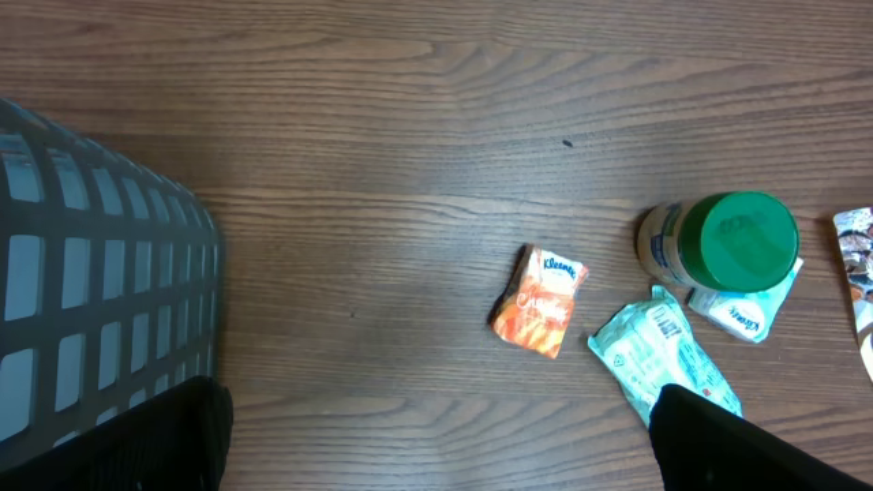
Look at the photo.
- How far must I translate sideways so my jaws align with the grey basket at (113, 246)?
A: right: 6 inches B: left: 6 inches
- B
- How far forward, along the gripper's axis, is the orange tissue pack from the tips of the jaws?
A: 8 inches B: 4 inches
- A
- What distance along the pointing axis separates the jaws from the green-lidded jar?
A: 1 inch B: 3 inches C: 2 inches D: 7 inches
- D
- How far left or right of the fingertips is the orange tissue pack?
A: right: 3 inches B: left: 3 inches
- A
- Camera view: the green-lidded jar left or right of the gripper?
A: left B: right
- B
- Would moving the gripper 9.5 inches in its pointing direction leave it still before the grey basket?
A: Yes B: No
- B
